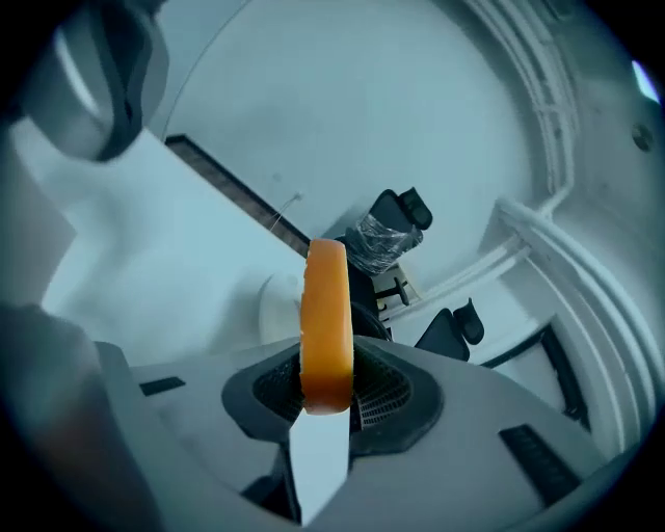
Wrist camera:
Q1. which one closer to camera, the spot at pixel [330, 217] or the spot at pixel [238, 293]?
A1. The spot at pixel [238, 293]

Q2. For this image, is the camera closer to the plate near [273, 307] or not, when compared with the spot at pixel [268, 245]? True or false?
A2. True

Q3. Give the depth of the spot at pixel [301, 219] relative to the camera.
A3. 150.8cm

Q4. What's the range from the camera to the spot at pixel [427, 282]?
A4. 191.2cm

